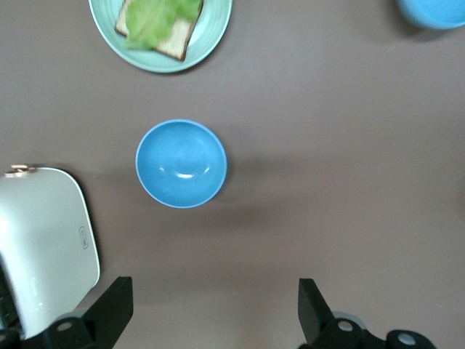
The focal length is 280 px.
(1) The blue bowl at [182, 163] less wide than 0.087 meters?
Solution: No
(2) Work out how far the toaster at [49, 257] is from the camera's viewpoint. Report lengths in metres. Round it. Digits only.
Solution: 0.37
